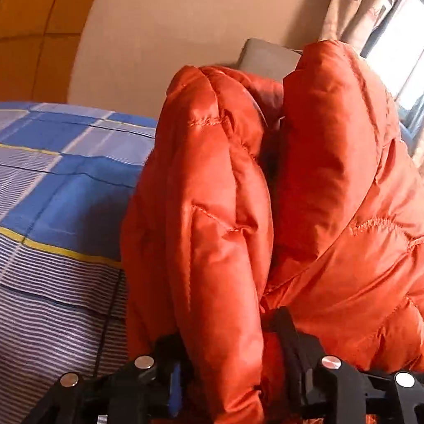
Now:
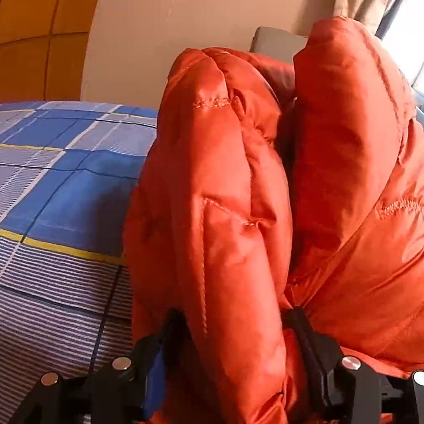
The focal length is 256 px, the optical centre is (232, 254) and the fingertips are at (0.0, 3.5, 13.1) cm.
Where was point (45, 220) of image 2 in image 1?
[45, 223]
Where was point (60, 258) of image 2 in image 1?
[62, 261]
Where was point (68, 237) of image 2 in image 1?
[69, 241]
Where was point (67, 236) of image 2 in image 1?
[67, 239]
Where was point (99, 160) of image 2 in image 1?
[95, 166]
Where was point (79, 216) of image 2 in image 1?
[78, 220]
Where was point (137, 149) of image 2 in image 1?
[131, 157]
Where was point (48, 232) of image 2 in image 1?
[49, 234]
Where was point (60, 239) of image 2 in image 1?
[60, 242]
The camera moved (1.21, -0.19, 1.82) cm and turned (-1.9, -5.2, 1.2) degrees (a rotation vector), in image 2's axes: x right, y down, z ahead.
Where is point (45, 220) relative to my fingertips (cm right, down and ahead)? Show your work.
Match in image 1: (45, 223)
Lens distortion: significant, but it mostly cancels in the depth
Without the rotation = (45, 223) rotated by (1.9, 5.2, -1.2) degrees = (77, 220)
Parallax in x = 77 - 45 = 32 px
Pixels from centre = 77 - 232 = -155 px
Depth = (focal length * move right - pixels from centre * move ahead) / parallax = (256 * 1.21 - (-155) * 1.82) / 32 = (309.76 - (-282.1)) / 32 = 591.86 / 32 = 18.5 cm
Right of the camera ~ -17.1 cm
Down from the camera ~ -3.1 cm
Offset = (right, down, depth) - fingertips = (-17.1, -3.1, 18.5) - (0.0, 3.5, 13.1) = (-17.1, -6.6, 5.4) cm
Between the fingers? no
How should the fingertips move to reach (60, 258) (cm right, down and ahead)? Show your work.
Match in image 1: (62, 261)
Lens distortion: significant, but it mostly cancels in the depth
Without the rotation = (62, 261) rotated by (1.9, 5.2, -1.2) degrees = (94, 255)
Parallax in x = 94 - 60 = 34 px
Pixels from centre = 94 - 232 = -138 px
Depth = (focal length * move right - pixels from centre * move ahead) / parallax = (256 * 1.21 - (-138) * 1.82) / 34 = (309.76 - (-251.16)) / 34 = 560.92 / 34 = 16.5 cm
Right of the camera ~ -13.3 cm
Down from the camera ~ 0.3 cm
Offset = (right, down, depth) - fingertips = (-13.3, 0.3, 16.5) - (0.0, 3.5, 13.1) = (-13.3, -3.2, 3.4) cm
Between the fingers? no
